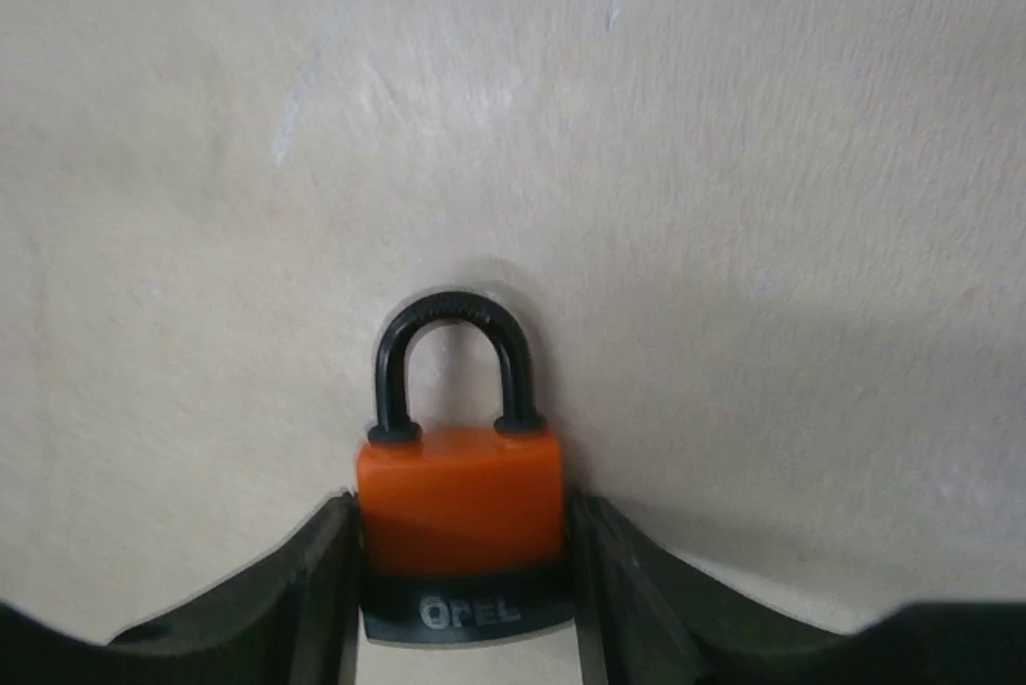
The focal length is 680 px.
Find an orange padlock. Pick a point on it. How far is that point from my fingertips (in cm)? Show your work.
Where the fingertips would meet: at (474, 501), depth ≈ 14.8 cm
Orange padlock: at (458, 485), depth ≈ 13.5 cm
Ahead = object depth - fingertip depth = 13.5 - 14.8 = -1.3 cm
Right of the fingertips ≈ -0.3 cm
Down from the fingertips ≈ -0.6 cm
Distance = sqrt(ahead^2 + right^2 + down^2) = sqrt((-1.3)^2 + (-0.3)^2 + (-0.6)^2) = 1.5 cm
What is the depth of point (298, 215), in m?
0.153
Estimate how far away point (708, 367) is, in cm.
13.3
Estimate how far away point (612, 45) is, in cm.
12.0
